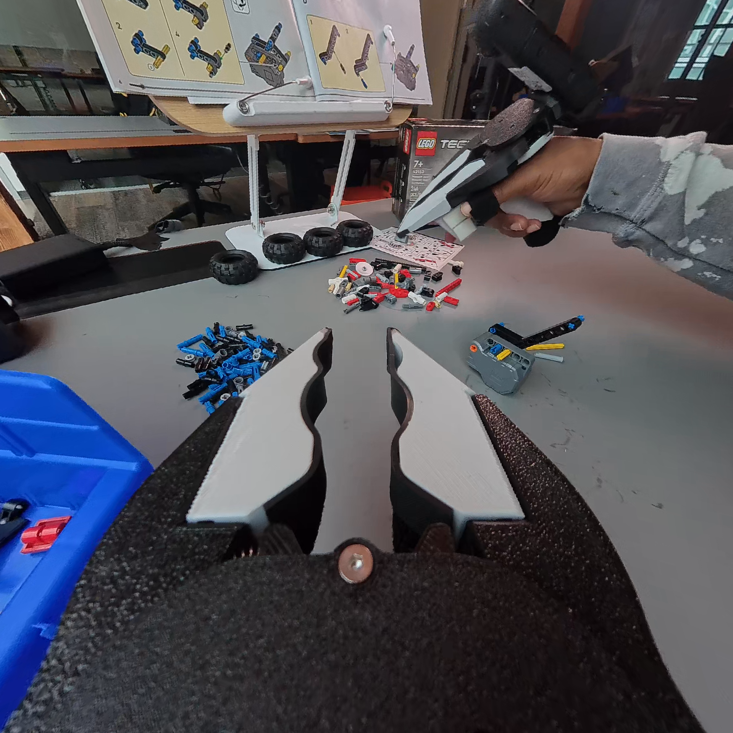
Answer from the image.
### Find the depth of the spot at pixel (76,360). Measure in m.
0.271 m.

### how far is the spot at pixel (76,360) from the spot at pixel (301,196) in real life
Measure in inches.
Somewhere around 79.3 in.

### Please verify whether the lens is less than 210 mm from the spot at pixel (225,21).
no

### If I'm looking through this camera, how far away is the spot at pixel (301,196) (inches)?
About 77.3 in.

